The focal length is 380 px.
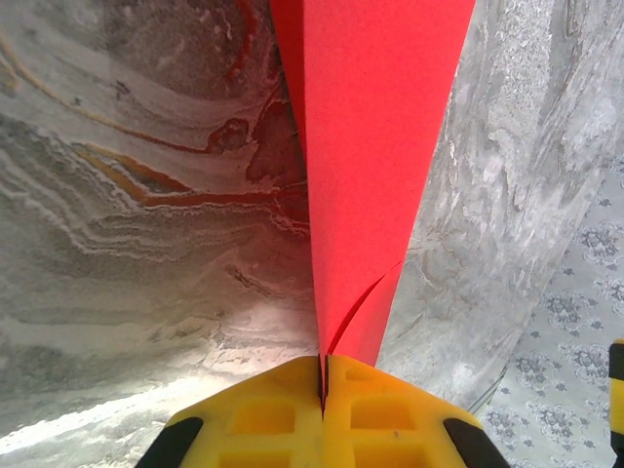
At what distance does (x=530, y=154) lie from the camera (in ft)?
0.77

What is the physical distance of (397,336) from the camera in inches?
7.77

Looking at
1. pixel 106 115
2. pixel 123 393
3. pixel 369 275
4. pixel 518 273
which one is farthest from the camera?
pixel 518 273

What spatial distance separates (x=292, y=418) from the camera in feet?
0.22

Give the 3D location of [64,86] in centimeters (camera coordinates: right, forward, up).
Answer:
(-3.6, 5.5, 2.1)

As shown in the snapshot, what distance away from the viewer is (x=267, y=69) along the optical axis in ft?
0.25

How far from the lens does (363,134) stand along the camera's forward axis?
0.10 metres

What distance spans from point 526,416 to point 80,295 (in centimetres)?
72.6

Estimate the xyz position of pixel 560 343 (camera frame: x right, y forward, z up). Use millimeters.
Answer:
(377, 586, -169)

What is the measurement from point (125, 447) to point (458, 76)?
150 mm

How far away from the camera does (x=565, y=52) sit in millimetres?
203

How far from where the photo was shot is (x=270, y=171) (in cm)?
8.9

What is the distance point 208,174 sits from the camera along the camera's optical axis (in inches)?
3.06

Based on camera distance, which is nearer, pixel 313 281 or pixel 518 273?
pixel 313 281

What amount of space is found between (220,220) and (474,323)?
0.939 feet

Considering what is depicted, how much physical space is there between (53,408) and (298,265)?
0.07 metres

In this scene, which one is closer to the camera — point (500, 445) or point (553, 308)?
point (553, 308)
